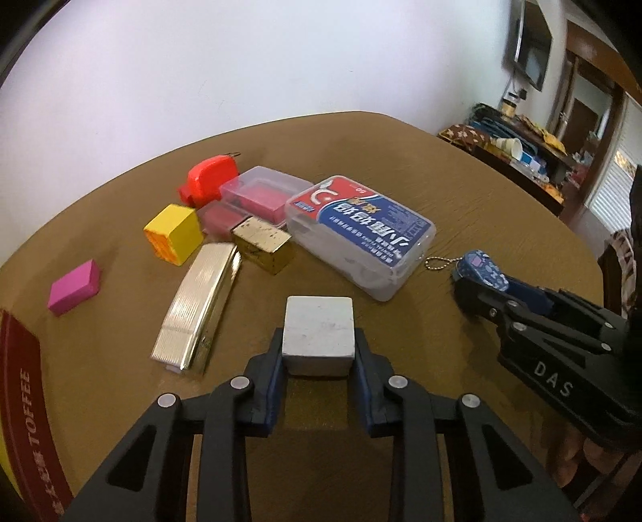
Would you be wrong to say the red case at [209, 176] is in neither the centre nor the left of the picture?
yes
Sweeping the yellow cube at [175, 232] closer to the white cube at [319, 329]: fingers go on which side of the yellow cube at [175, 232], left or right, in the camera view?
left
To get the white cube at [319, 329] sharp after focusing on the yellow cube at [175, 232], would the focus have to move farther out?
no
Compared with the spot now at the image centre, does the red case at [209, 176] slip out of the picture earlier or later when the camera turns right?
earlier
